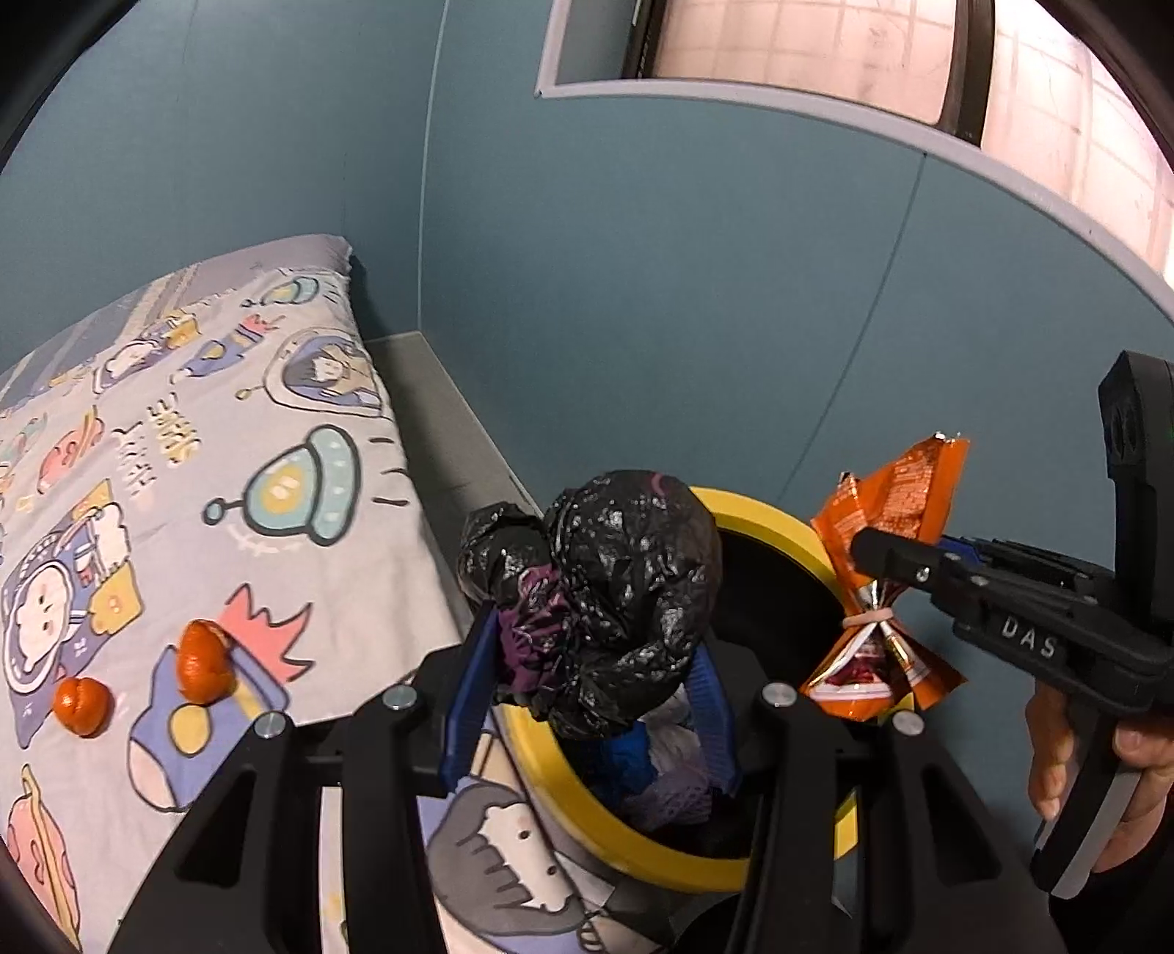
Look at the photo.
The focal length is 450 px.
Q1. Relative to the orange snack wrapper, is the camera's pointing error a leftward one?
a) no
b) yes
A1. b

Q2. If this photo were rotated 180 degrees, would the orange snack wrapper end up left of centre?
a) no
b) yes
A2. b

